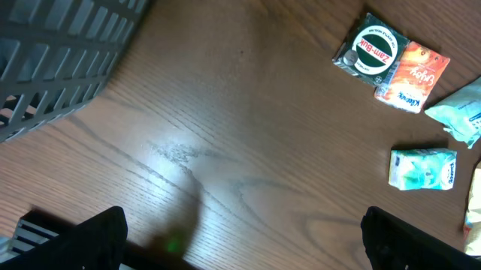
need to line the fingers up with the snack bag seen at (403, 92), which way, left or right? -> Right
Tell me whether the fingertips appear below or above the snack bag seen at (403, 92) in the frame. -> Below
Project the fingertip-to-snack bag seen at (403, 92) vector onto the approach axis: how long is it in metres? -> 0.217m
